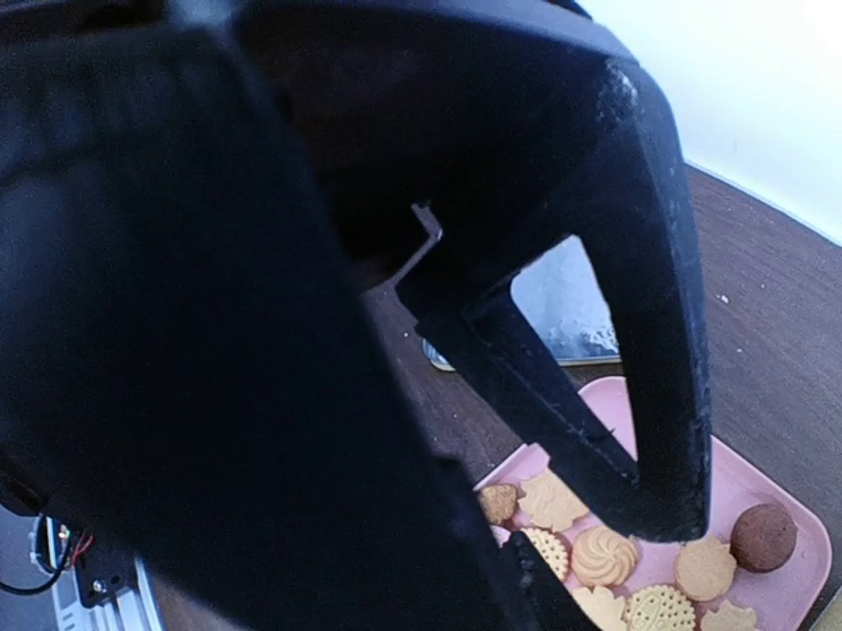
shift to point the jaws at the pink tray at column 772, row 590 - Right: 207 mm / down: 138 mm
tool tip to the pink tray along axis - 31 mm
